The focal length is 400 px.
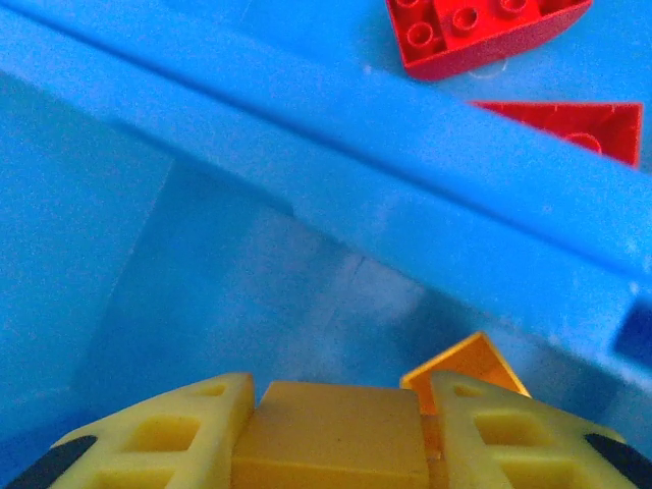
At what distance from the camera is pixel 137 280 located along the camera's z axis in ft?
0.615

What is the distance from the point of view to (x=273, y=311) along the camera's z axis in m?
0.169

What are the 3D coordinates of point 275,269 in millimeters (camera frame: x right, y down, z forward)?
(-24, 10, 171)

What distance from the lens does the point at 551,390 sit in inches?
5.56

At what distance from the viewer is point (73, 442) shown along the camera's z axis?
0.062 metres

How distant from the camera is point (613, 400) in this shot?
0.136 meters

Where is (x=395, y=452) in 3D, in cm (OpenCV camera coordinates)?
(1.1, 3.6, 6.9)

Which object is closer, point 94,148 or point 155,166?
point 94,148

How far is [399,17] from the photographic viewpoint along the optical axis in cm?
14.9

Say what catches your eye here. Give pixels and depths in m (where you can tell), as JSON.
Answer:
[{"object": "divider wall", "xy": [357, 173]}, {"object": "orange-yellow lego", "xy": [332, 434], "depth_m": 0.073}]

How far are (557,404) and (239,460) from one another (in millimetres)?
121

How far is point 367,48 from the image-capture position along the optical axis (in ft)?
0.549

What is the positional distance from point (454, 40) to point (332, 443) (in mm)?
138

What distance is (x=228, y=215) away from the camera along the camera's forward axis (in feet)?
0.585

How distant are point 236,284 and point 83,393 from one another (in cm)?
9.5

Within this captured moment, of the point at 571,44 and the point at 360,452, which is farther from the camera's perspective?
the point at 571,44

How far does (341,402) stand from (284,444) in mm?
19
